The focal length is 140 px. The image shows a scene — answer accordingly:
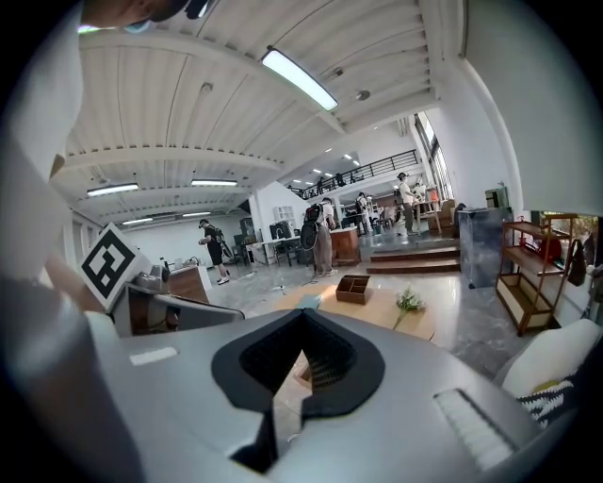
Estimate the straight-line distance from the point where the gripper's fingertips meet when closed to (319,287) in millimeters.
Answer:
1071

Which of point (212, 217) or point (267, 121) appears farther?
point (212, 217)

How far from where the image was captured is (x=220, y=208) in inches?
185.68

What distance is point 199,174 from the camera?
284.2 cm

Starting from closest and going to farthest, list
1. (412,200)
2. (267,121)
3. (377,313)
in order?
(377,313), (267,121), (412,200)

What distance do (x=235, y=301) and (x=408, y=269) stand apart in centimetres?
278.2

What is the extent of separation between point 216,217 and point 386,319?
5.581 meters

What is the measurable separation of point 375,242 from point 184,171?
15.808ft

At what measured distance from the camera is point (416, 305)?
20.68 inches

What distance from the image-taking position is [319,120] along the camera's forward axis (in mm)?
2125

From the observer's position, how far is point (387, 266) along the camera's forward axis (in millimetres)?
2028

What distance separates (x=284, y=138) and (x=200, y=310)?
3147mm

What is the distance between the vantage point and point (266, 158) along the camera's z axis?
315.3cm

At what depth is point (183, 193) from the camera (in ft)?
10.529

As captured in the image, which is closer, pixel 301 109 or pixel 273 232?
pixel 301 109

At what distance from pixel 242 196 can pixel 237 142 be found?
8.893 ft

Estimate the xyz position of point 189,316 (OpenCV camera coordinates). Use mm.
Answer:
(-99, 67, 94)

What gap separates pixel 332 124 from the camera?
2.057 m

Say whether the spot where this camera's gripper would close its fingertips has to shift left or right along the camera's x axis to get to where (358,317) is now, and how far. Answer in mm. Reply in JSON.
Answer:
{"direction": "right", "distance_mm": 282}

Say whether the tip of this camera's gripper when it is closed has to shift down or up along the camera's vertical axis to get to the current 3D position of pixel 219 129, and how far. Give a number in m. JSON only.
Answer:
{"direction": "up", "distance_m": 1.850}

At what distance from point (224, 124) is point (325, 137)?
198.5cm

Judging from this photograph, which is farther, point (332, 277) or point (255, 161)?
point (255, 161)

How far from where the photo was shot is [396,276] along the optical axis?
1812 millimetres

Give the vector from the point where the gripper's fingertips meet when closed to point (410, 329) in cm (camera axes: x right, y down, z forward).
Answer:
(44.6, 32.2, 34.0)

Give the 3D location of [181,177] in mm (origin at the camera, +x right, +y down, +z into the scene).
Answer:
(-3000, -1497, 2662)

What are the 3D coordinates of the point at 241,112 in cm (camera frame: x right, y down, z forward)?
(-93.4, -188.8, 159.7)

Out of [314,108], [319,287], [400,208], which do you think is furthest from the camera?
[400,208]
